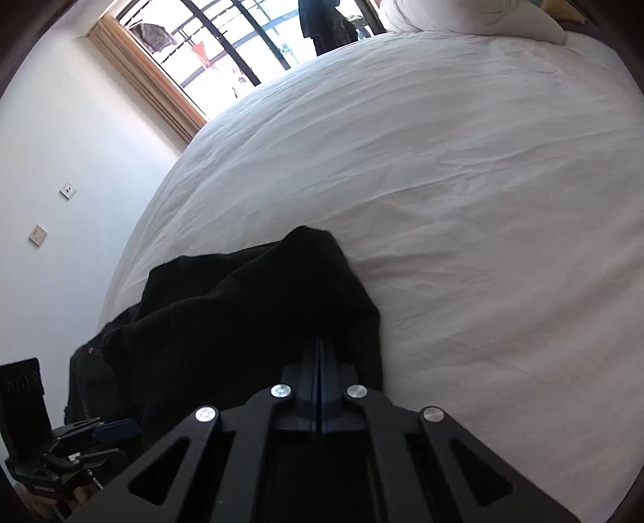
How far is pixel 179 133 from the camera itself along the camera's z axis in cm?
173.0

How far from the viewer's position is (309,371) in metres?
0.10

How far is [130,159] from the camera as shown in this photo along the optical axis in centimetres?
119.6

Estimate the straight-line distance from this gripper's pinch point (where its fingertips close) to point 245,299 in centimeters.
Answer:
5.5

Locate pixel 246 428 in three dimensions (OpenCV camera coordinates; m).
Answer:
(-0.023, 0.045, 0.061)

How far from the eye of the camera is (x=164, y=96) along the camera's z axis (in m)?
1.42

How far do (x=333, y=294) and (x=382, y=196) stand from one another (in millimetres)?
92

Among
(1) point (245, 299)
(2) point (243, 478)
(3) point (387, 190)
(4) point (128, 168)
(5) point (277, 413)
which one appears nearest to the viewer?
(2) point (243, 478)

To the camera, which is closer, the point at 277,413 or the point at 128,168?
the point at 277,413

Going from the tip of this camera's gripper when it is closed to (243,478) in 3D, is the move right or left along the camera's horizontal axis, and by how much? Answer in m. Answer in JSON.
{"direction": "left", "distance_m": 0.020}

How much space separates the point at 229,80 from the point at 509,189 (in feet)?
9.12

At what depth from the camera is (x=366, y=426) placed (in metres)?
0.07

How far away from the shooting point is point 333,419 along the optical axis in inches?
2.87

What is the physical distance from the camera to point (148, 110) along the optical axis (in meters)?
1.39

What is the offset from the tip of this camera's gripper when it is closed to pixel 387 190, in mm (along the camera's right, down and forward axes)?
(48, -104, 49)

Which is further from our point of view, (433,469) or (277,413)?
(277,413)

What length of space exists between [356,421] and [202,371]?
129 mm

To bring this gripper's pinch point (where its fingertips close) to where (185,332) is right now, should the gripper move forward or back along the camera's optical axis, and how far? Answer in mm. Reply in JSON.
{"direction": "forward", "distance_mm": 28}

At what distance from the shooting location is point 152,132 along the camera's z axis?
143.2 cm

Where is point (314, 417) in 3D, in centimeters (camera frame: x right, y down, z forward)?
(-0.3, 4.7, 7.4)

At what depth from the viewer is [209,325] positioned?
5.94 inches

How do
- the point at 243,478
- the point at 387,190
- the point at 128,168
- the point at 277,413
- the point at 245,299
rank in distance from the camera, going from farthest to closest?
the point at 128,168
the point at 387,190
the point at 245,299
the point at 277,413
the point at 243,478

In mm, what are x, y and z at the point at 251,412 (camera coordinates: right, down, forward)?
(-23, 44, 69)

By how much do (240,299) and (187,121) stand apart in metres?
2.46

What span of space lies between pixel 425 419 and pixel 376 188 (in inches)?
6.58

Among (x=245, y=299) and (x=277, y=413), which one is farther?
(x=245, y=299)

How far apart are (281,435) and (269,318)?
78 mm
